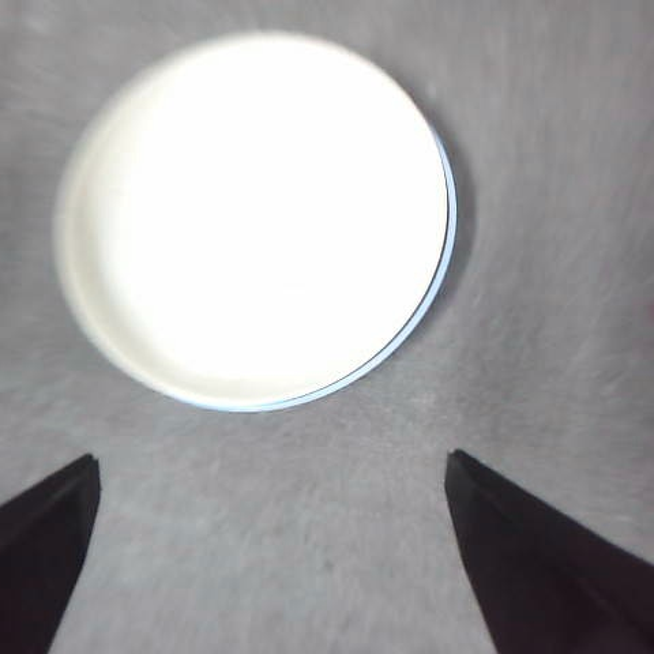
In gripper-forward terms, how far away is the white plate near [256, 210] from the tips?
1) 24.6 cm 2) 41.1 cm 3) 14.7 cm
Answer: 1) 24.6 cm
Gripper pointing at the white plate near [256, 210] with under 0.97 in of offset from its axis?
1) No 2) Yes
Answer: 2) Yes
